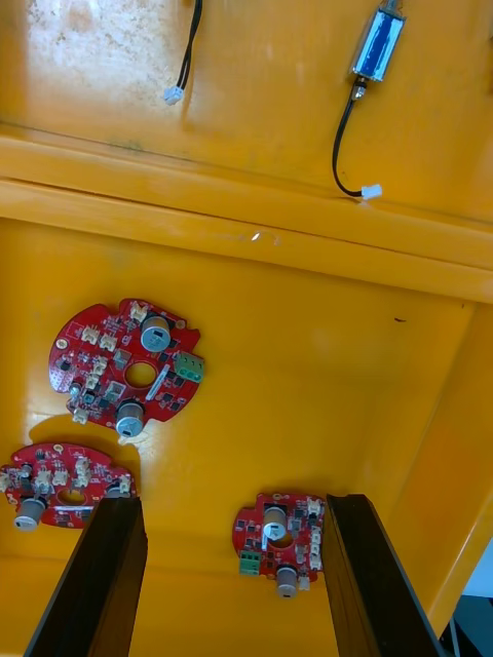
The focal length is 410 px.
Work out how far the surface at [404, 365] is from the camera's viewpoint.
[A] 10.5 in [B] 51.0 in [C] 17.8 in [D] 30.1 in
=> A
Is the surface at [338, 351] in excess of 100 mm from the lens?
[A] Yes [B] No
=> A
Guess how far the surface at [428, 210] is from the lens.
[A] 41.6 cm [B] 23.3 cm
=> B
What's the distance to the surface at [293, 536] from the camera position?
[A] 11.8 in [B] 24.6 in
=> A
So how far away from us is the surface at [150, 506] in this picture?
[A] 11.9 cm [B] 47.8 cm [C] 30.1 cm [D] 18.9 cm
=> C
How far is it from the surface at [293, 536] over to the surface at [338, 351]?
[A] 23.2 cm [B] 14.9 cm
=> B
